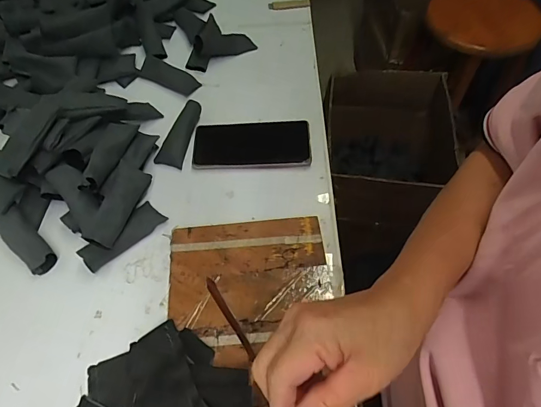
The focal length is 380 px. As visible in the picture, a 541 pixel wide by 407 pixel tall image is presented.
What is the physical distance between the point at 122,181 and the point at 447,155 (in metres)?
1.034

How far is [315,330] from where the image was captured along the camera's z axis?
22.5 cm

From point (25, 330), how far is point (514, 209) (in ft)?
1.582

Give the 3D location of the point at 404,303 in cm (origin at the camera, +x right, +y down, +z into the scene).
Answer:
(8.4, 6.2, 25.0)

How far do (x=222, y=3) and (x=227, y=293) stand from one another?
2.983 ft

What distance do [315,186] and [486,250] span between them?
23.6 centimetres

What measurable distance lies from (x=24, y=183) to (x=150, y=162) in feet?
0.520

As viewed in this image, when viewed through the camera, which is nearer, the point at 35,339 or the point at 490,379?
the point at 490,379

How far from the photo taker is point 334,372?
0.232 m

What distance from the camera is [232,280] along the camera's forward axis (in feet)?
1.401

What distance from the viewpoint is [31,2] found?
645 millimetres

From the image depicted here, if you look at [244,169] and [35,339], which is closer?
[35,339]

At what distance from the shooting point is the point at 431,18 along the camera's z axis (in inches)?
40.84

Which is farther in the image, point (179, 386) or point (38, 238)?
point (38, 238)

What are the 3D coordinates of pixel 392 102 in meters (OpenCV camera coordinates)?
(0.325, -0.270, 1.045)

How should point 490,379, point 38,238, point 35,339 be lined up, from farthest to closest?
point 38,238 > point 35,339 > point 490,379

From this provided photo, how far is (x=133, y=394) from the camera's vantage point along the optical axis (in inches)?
14.26

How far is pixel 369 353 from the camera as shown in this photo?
0.229 metres

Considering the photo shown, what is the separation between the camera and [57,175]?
0.454m

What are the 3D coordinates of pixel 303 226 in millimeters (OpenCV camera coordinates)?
(39, 27, 462)

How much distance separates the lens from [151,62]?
24.08 inches

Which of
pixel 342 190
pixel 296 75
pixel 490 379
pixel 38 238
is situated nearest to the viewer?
pixel 490 379

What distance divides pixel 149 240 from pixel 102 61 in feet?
1.077
